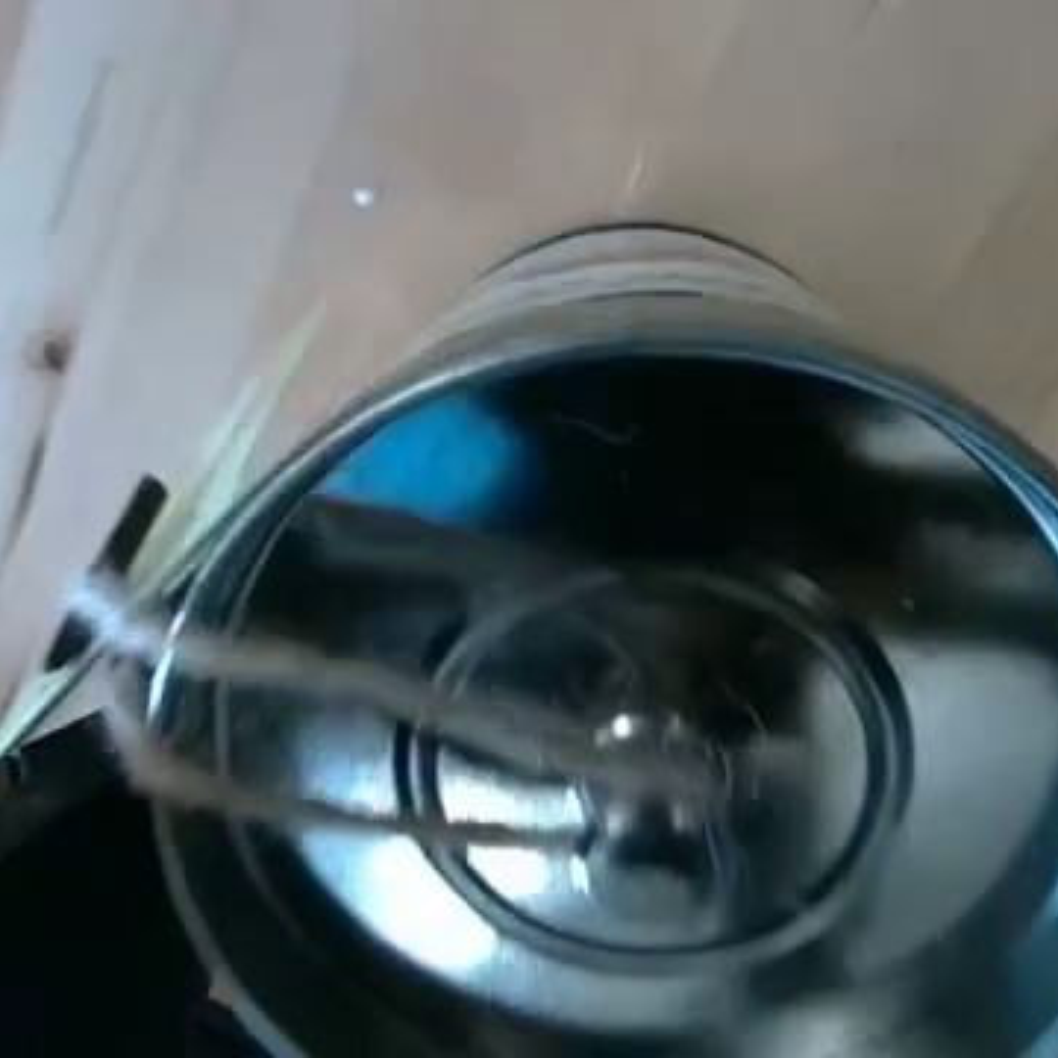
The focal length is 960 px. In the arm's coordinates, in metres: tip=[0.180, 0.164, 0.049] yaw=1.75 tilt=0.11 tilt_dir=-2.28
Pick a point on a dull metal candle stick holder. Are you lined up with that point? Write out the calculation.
Dull metal candle stick holder: at (650, 706)
Going straight down, the gripper lands at: (655, 704)
Error right in the picture ≈ -0.001 m
Error up in the picture ≈ 0.013 m
Picture right, in the arm's axes = (cos(yaw), sin(yaw)) = (cos(1.75), sin(1.75)) = (-0.178, 0.984)
Picture up, in the arm's axes = (-sin(yaw), cos(yaw)) = (-0.984, -0.178)
Move = error right · picture right + error up · picture up = -0.001 · (-0.178, 0.984) + 0.013 · (-0.984, -0.178) = (-0.013, -0.003) m
Goal = tip + move = (0.180, 0.164) + (-0.013, -0.003) = (0.167, 0.161) m
Length of the move = √((-0.013)² + (-0.003)²) = 0.013 m
Lined up (within 0.02 m)? 0.013 < 0.02, so yes
